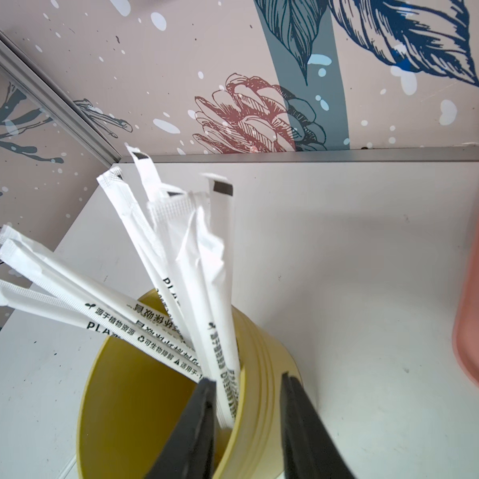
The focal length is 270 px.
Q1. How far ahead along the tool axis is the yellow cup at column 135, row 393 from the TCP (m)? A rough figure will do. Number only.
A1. 0.06

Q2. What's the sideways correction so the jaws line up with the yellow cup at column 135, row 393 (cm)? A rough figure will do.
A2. 8 to the left

